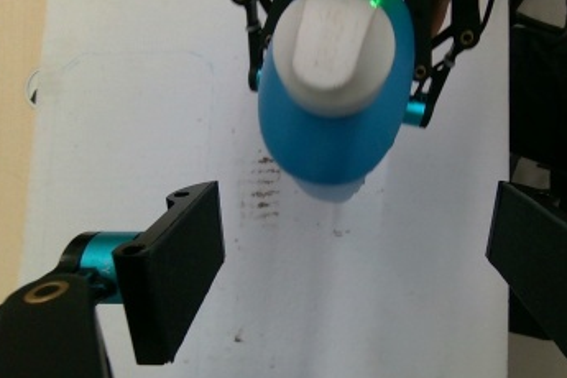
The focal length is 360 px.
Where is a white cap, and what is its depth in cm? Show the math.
Position in the image: (334, 38)
Edge pixels: (275, 57), (393, 57)
Span in pixels = 393 - 275 = 118 px
Real span: about 3.4 cm
Distance = focal length * real span / span in pixels = 360 * 3.4 / 118 = 10.4 cm
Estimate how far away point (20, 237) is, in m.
0.390
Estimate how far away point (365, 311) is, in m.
0.344
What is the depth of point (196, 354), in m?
0.357
